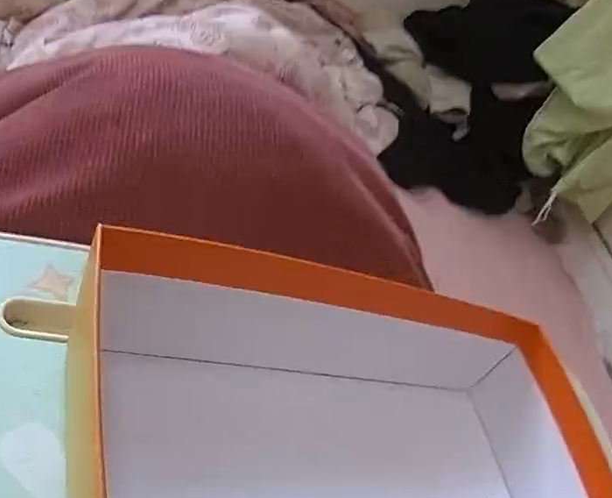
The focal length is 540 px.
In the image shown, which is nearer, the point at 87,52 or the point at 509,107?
the point at 87,52

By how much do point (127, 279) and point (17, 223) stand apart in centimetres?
10.1

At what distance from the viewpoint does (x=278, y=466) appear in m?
0.196

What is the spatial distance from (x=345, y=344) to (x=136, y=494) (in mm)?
108

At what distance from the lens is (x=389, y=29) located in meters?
1.198

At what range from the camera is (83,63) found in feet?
1.079

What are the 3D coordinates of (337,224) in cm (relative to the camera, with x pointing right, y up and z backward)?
(1.8, 1.4, -31.4)

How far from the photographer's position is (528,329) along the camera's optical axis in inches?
10.05

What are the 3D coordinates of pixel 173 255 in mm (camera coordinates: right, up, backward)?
(-45, -2, -181)

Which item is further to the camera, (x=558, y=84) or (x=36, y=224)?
(x=558, y=84)

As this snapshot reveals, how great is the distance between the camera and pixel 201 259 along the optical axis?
186 millimetres

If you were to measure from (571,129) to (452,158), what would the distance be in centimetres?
24.9

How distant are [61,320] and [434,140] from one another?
0.896 metres

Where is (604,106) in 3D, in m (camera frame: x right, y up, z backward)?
(0.542, 0.288, -0.860)

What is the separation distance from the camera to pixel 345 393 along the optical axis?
23.6cm

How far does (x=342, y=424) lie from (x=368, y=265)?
4.64 inches

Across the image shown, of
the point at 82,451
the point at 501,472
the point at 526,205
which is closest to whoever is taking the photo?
the point at 82,451

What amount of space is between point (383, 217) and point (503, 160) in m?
0.855

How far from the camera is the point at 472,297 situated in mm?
711

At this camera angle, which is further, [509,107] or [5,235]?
[509,107]

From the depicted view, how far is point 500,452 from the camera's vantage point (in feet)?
0.837

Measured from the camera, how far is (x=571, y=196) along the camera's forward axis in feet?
3.239

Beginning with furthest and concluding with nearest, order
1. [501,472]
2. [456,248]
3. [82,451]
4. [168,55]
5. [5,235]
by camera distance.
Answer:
[456,248] > [168,55] > [501,472] > [5,235] > [82,451]
